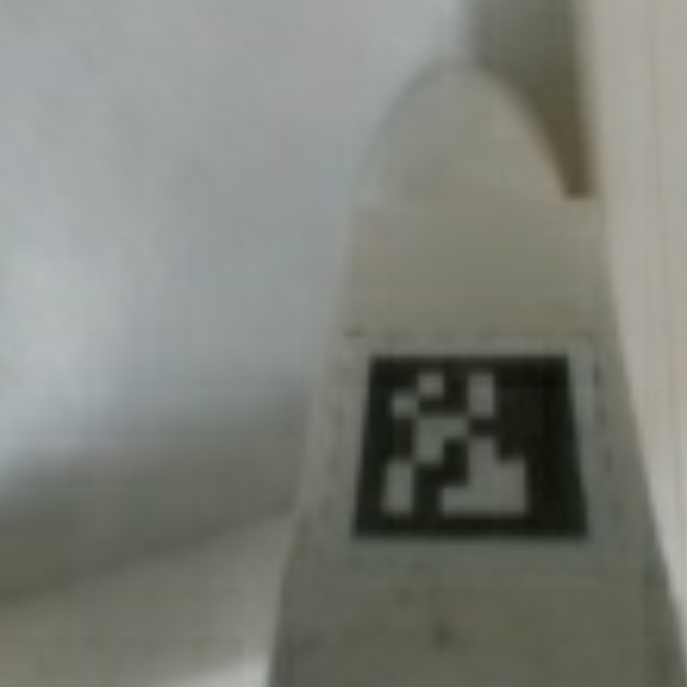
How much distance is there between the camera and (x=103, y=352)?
0.16 metres

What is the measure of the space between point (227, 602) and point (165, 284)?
0.099ft

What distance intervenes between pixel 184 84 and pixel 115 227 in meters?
0.02

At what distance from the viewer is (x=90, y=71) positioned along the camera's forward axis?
0.502ft

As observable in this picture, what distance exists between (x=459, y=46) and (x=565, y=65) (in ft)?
0.05

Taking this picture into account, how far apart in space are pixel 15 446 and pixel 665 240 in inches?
4.17

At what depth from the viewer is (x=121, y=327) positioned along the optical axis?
0.530 feet

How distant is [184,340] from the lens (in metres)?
0.16

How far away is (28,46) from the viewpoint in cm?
15.3

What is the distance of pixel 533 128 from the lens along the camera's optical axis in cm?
14.3

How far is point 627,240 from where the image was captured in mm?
127

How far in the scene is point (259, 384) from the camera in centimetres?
16.2

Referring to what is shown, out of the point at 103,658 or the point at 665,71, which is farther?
the point at 103,658

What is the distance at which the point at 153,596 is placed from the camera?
0.543 feet

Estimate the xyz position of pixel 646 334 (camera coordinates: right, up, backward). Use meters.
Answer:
(0.040, 0.001, -0.129)

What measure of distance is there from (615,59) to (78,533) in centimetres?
10.0

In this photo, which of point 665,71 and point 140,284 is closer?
point 665,71

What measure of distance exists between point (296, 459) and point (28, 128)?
0.05m

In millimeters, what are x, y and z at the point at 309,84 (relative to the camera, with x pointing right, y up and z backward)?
(-5, 22, -151)

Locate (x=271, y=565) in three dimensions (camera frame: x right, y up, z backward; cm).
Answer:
(-1.2, -2.0, -16.1)

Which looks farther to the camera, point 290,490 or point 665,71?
point 290,490
